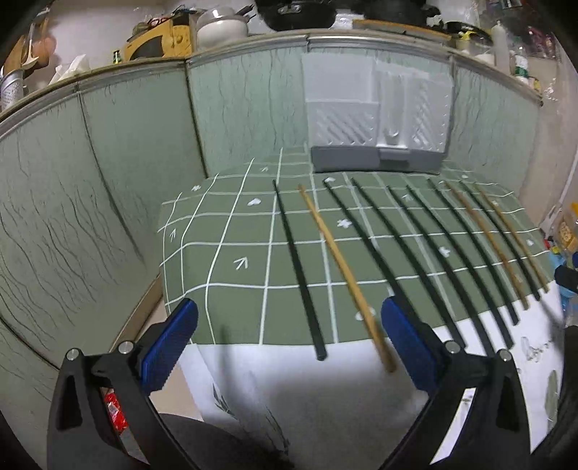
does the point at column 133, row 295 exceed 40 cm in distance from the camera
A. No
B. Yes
B.
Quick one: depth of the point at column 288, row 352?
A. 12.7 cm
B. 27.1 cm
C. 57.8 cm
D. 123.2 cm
A.
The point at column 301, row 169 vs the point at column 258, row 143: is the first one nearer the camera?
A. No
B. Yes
B.
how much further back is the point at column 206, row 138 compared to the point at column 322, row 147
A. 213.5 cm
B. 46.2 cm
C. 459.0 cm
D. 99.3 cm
B.
